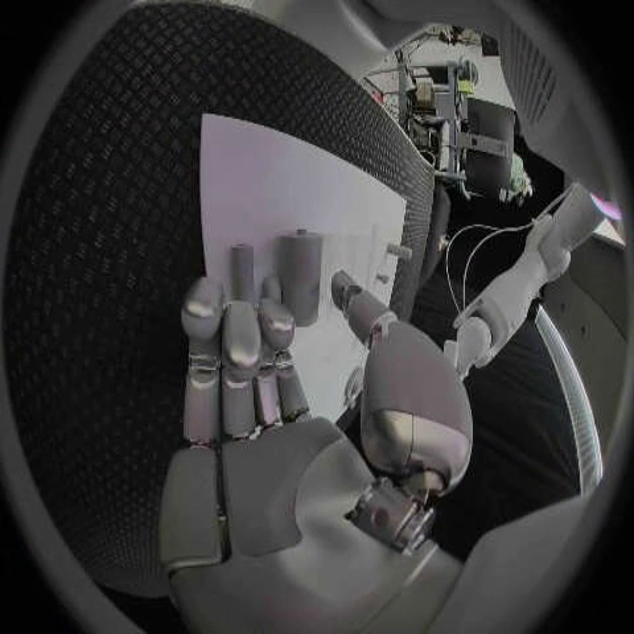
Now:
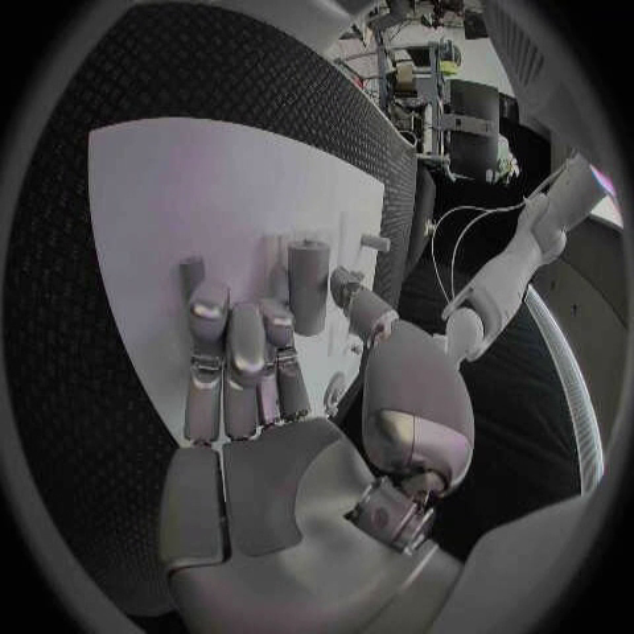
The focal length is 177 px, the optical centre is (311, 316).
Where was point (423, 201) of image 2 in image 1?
[438, 217]
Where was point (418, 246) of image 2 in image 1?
[431, 260]
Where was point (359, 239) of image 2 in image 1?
[385, 249]
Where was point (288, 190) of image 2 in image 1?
[334, 200]
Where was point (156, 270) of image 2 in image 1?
[236, 244]
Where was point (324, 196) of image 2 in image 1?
[358, 207]
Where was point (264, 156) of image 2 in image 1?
[319, 170]
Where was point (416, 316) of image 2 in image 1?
[429, 329]
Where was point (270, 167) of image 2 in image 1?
[322, 179]
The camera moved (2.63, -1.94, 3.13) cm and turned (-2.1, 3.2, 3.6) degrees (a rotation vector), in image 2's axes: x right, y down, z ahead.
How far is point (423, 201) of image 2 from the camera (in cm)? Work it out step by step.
In image 1: (438, 217)
Lens distortion: too large to triangulate
Estimated depth ≈ 113.4 cm
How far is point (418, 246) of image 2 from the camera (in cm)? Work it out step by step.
In image 1: (431, 260)
Lens distortion: too large to triangulate
Estimated depth ≈ 137.9 cm
